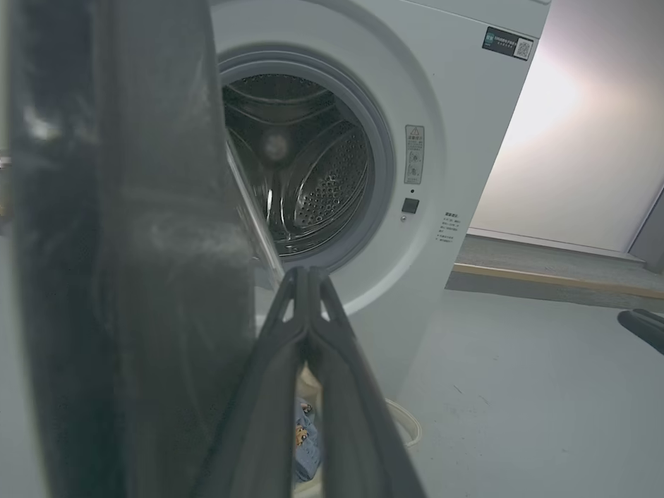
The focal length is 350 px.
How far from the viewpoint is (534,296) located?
148.6cm

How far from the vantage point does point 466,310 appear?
1.287 m

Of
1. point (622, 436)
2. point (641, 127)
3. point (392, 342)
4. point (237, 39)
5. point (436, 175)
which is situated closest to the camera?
point (237, 39)

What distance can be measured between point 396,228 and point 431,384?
53.3 cm

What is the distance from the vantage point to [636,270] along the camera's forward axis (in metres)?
1.625

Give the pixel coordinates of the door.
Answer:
(133, 240)

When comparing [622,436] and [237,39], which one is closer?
[237,39]

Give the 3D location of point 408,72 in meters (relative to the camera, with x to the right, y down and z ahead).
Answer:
(0.100, -0.233, 0.452)

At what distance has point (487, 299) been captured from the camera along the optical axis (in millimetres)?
1398

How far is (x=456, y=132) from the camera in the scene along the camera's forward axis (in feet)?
1.599

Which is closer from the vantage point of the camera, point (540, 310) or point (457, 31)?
point (457, 31)

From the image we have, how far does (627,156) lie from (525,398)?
3.612ft

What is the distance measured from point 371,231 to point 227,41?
333 millimetres

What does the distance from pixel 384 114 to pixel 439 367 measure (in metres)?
0.743

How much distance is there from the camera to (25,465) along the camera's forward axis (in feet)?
1.683

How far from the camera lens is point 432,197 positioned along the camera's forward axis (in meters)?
0.542

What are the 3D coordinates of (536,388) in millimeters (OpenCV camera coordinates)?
(558, 381, 976)

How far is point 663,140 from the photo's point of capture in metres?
1.336
